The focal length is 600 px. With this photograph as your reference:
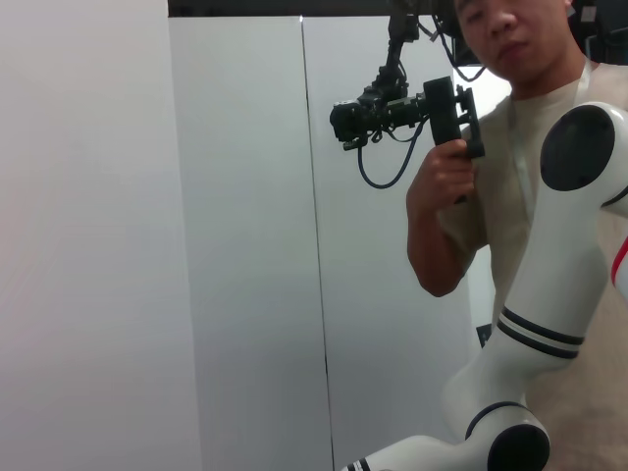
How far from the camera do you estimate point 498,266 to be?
0.992 meters

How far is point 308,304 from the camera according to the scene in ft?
4.832

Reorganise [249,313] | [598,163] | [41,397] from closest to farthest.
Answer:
[598,163] < [41,397] < [249,313]

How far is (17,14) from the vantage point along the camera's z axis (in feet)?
2.493

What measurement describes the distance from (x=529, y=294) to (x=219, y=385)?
3.435 feet

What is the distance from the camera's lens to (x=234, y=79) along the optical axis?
4.801ft

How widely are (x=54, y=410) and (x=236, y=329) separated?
2.275ft

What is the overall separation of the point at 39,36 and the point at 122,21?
4.15 inches

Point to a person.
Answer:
(491,147)

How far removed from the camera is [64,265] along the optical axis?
77.0 centimetres

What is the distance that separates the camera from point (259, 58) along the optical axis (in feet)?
4.843

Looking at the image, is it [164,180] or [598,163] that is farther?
[164,180]

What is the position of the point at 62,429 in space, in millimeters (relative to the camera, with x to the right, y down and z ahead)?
(-310, 242, 764)

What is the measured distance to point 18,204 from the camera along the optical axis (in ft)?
2.477

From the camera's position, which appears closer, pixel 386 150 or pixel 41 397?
pixel 41 397

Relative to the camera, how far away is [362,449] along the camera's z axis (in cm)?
148.1

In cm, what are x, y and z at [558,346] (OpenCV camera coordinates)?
(20.7, 9.0, 49.8)

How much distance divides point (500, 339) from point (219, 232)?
3.286ft
